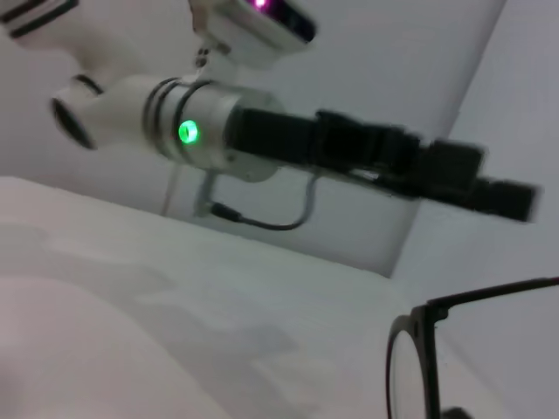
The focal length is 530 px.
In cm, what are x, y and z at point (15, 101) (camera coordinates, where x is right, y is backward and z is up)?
(-36.3, -71.7, 14.8)

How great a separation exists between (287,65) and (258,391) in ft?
1.508

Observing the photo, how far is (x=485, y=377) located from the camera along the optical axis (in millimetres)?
612

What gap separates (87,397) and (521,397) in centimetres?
43.3

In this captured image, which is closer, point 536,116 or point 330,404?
point 330,404

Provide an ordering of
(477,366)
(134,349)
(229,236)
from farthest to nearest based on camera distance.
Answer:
1. (229,236)
2. (477,366)
3. (134,349)

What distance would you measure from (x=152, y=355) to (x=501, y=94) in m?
0.564

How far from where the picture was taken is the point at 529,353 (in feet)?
1.847

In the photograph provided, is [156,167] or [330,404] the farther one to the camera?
[156,167]

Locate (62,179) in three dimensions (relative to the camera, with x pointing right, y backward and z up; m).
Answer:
(-0.319, -0.763, 0.046)

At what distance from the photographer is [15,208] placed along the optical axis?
629 mm

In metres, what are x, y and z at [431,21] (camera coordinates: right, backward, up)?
(0.207, -0.757, 0.270)

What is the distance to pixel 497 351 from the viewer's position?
60.8 cm

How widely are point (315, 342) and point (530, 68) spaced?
0.441 meters

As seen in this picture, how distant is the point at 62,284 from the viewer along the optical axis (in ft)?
1.688

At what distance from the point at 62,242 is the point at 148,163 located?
20.9cm

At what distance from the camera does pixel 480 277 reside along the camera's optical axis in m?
0.664

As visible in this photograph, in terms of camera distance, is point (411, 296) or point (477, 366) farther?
point (411, 296)

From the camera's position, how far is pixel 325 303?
0.691 metres

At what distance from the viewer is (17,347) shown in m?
0.407

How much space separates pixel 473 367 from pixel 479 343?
2.9cm

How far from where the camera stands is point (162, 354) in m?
0.465

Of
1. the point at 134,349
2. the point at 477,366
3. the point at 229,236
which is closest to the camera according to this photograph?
the point at 134,349
